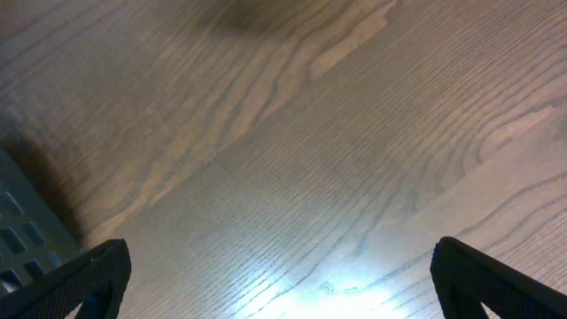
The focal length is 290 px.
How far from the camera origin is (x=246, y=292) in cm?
31.6

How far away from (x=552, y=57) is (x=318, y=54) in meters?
0.244

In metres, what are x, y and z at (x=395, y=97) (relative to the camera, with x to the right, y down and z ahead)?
(0.122, -0.065, 0.305)

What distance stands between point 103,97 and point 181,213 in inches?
6.05

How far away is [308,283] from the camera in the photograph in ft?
1.029

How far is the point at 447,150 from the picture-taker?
12.00 inches

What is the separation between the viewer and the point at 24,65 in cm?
31.5

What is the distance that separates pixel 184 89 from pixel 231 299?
0.236m

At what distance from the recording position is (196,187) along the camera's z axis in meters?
0.313

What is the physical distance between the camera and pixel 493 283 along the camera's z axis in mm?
68

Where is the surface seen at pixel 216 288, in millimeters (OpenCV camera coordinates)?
(-71, 144, 317)

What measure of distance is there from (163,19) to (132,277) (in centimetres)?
28.6

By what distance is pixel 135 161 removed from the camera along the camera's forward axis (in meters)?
0.314

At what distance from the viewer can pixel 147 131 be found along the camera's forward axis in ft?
1.027

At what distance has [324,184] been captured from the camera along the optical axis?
1.016 ft

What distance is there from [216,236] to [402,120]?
236 mm

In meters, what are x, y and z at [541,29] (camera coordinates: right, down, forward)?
(0.272, -0.134, 0.298)

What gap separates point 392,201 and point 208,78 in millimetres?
238
